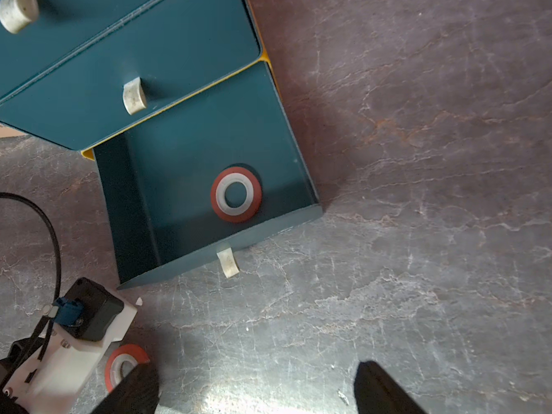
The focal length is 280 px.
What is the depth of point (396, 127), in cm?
25.3
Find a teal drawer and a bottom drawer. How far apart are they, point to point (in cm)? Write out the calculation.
Teal drawer: pixel (189, 42), depth ~ 18.4 cm
Bottom drawer: pixel (161, 164), depth ~ 31.8 cm
Offset in the image plane ~ 7.9 cm
Depth offset = 31.8 - 18.4 = 13.4 cm
Total distance = sqrt(offset in the image plane**2 + depth offset**2) = sqrt(7.9**2 + 13.4**2) = 15.6 cm
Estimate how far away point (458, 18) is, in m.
0.249
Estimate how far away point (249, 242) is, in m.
0.265
